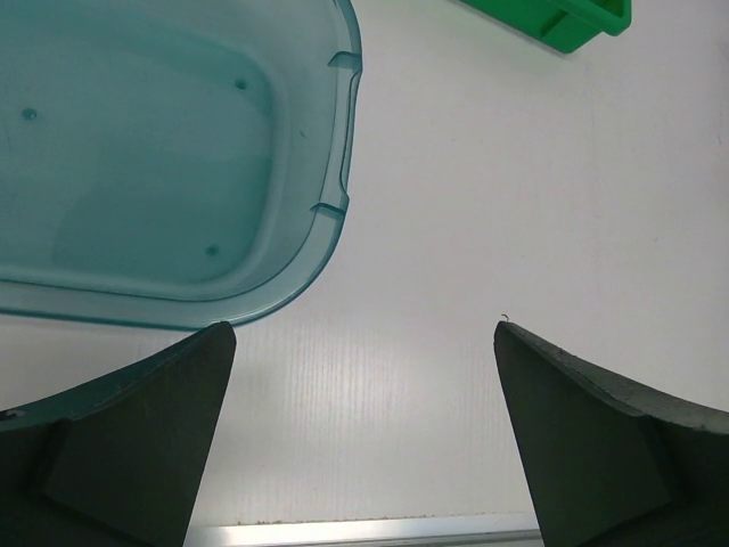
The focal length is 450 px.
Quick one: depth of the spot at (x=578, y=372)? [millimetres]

98

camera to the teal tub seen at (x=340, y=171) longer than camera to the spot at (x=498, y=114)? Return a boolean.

false

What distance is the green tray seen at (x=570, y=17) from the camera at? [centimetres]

41.6

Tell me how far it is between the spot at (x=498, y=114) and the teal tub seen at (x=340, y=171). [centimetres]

23.5

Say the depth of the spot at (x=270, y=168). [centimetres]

32.3

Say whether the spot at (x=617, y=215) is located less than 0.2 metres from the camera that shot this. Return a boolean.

false

